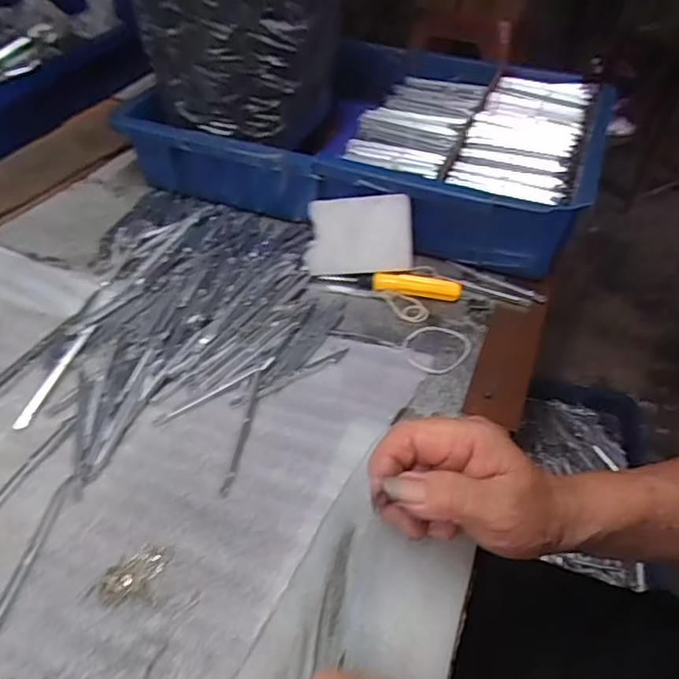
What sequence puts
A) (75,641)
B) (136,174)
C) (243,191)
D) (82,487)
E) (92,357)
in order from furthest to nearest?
1. (136,174)
2. (243,191)
3. (92,357)
4. (82,487)
5. (75,641)

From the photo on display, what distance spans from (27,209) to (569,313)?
44.38 inches

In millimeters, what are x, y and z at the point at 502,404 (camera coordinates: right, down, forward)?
(110, 44, 386)

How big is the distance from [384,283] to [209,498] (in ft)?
0.712

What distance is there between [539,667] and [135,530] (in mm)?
262

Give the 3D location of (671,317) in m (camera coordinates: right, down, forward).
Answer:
(0.749, -0.049, 1.294)

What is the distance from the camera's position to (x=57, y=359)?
39.9cm

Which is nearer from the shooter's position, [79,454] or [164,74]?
[79,454]

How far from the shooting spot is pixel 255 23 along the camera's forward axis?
17.53 inches

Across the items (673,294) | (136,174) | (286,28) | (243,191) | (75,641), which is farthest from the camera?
(673,294)

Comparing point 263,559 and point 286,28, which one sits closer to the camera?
point 263,559

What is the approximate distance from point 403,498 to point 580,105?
45.2cm

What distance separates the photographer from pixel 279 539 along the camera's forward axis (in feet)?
1.028

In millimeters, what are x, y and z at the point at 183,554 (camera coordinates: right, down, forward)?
(-84, 117, 311)

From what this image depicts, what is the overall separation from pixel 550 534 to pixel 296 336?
0.220 meters

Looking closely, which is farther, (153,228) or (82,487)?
(153,228)

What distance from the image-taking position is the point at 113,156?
0.580 meters

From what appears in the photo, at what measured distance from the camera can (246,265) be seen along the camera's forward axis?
0.459 m

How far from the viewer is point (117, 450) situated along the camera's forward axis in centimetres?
35.5

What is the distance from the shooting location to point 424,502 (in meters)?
0.259

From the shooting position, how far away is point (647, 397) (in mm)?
1146

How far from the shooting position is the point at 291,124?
544 mm

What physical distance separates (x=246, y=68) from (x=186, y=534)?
36.5 centimetres
